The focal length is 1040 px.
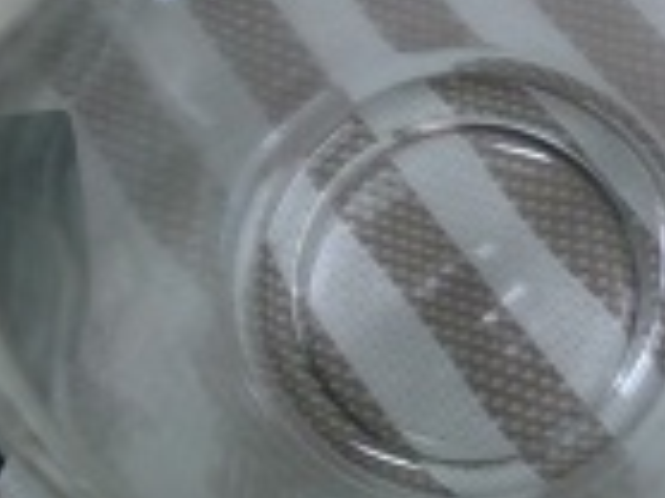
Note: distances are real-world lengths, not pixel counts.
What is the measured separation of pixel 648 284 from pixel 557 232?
1.5cm

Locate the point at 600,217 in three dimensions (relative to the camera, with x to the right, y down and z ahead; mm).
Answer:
(39, -4, 148)

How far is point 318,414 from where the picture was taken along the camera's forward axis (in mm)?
146

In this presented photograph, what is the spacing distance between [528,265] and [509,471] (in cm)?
2.8

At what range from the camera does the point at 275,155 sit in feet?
0.51

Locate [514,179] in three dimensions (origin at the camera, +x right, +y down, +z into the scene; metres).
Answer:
(0.027, -0.010, 0.151)

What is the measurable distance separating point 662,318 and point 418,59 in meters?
0.05

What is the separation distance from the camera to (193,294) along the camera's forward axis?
0.15m

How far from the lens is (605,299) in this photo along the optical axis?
14.5cm

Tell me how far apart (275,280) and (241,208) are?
12 mm

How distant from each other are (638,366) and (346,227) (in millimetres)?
46

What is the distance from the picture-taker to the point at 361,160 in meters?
0.15

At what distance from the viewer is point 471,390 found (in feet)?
0.47

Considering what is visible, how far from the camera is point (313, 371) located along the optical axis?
5.82 inches

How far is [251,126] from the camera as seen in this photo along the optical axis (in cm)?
15.5

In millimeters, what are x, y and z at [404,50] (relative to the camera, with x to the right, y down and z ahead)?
(11, -30, 157)

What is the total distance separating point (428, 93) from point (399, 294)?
31 mm

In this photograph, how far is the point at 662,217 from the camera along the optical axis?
146 mm
